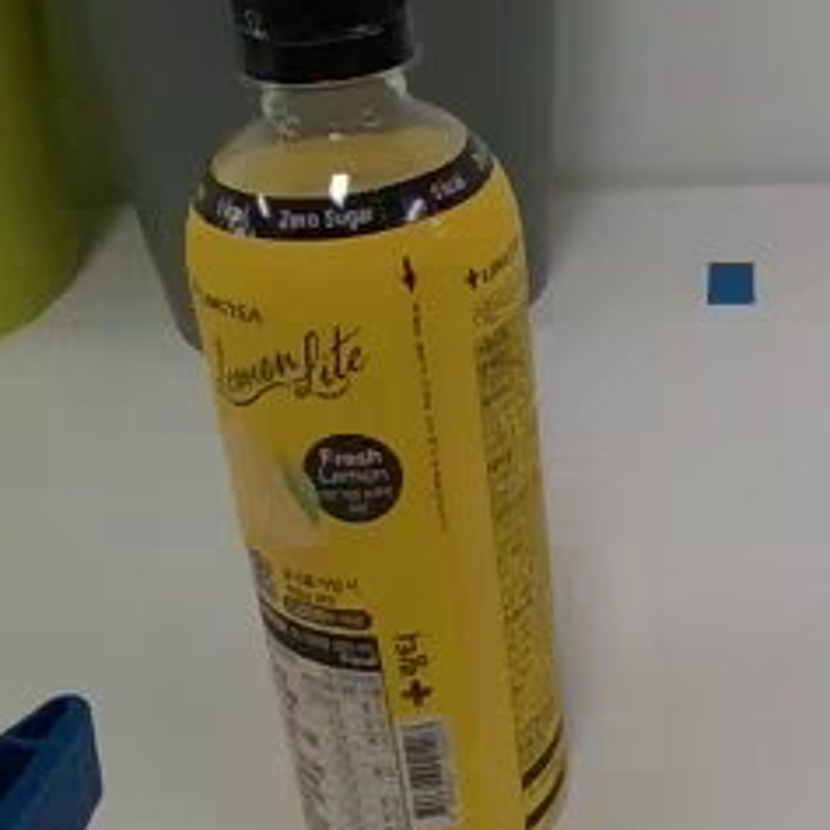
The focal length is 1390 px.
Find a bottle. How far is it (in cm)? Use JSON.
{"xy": [362, 295], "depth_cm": 23.3}
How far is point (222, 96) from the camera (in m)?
0.454
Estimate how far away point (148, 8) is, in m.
0.444
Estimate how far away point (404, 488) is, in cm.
25.2
